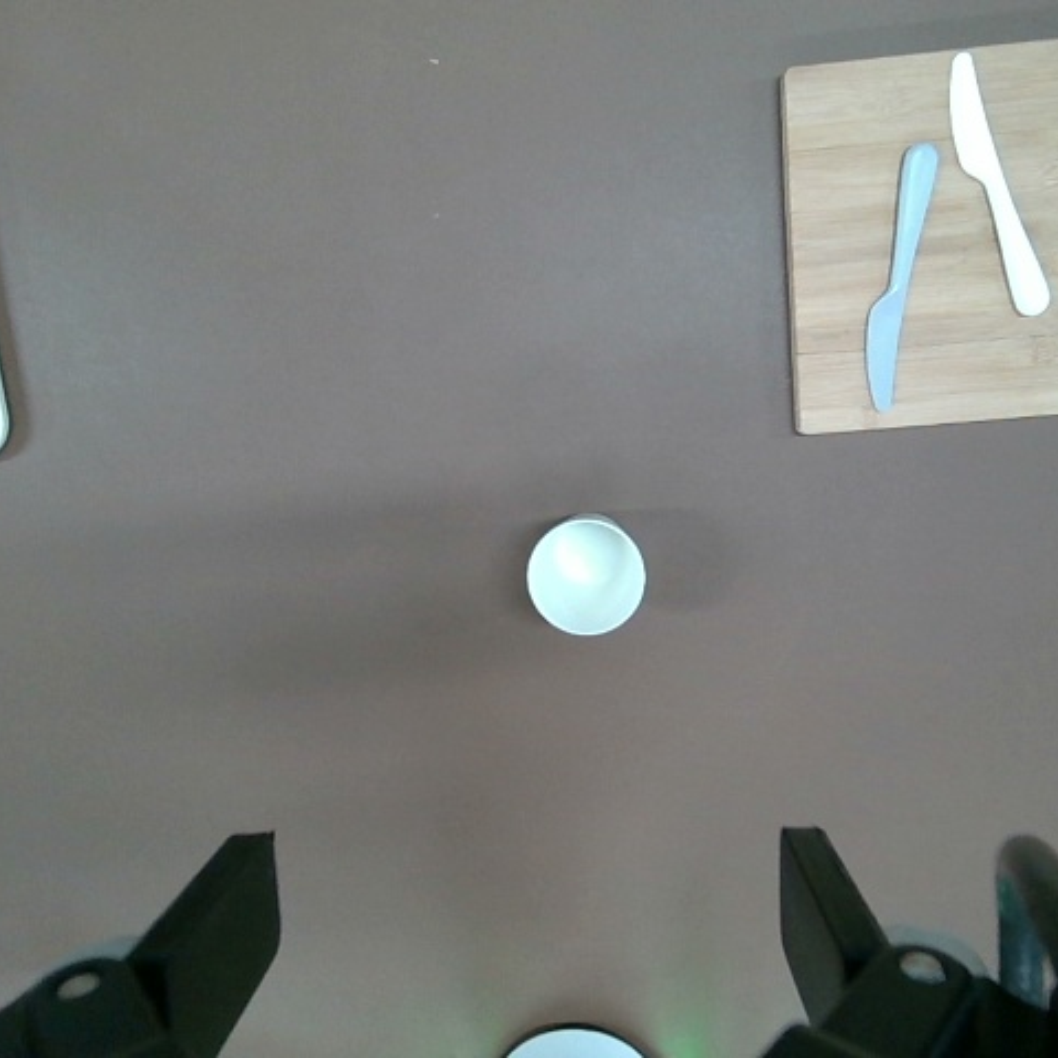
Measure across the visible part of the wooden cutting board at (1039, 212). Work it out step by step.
Actual size ≈ 23.9 cm
Endpoints: (1025, 45), (1056, 412)
Size in pixels = √((1056 - 1025)² + (412 - 45)²) = 368 px
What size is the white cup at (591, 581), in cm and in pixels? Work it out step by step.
Actual size ≈ 7.9 cm
Endpoints: (544, 535), (629, 619)
Size in pixels = √((629 - 544)² + (619 - 535)²) = 120 px
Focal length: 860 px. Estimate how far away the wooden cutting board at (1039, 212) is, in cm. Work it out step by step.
Depth = focal length · actual size / size in pixels = 860 · 23.9 / 368 = 55.9 cm
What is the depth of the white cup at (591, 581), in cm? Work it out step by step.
Depth = focal length · actual size / size in pixels = 860 · 7.9 / 120 = 56.6 cm
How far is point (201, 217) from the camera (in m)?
0.593
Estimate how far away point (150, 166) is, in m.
0.587
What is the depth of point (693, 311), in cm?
59.4
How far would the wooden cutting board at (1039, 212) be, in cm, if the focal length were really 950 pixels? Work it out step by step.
Depth = focal length · actual size / size in pixels = 950 · 23.9 / 368 = 61.7 cm
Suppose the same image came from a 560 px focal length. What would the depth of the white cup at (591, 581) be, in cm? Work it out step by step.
Depth = focal length · actual size / size in pixels = 560 · 7.9 / 120 = 36.9 cm
